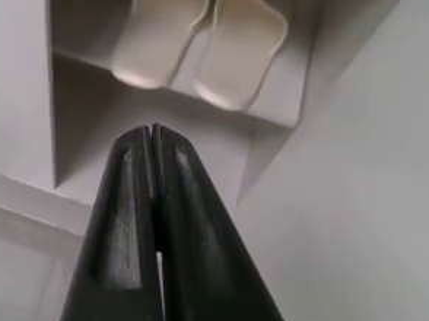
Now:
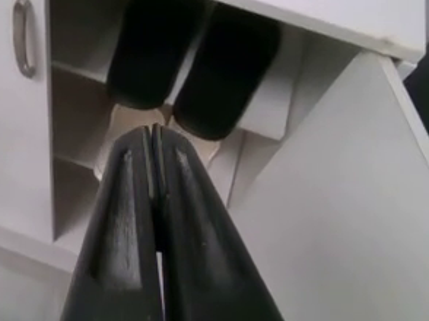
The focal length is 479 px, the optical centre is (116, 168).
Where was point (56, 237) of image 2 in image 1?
[58, 183]
